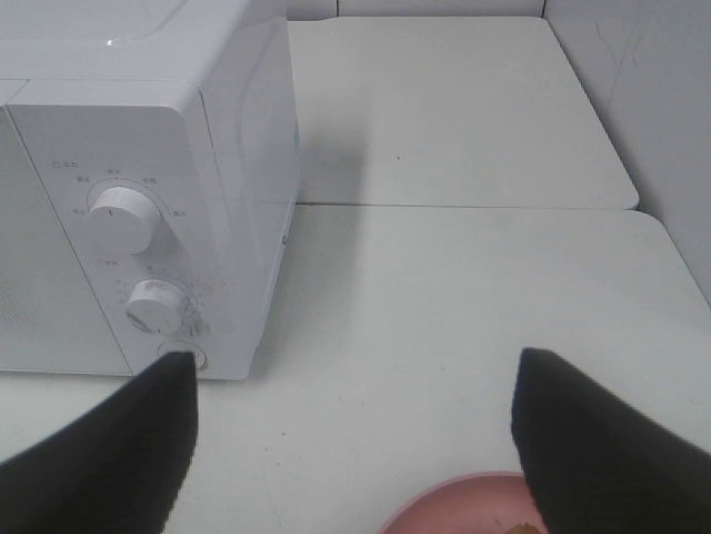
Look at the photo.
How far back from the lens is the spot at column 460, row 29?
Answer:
1.002 m.
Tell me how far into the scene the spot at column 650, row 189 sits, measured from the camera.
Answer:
0.618 m.
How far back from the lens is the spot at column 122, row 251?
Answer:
0.332 m.
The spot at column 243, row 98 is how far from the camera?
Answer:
0.403 m.
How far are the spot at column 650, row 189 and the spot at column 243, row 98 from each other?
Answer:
0.463 m.
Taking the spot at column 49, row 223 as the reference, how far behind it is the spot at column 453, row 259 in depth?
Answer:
0.216 m.
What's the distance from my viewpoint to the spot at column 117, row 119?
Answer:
0.292 m.
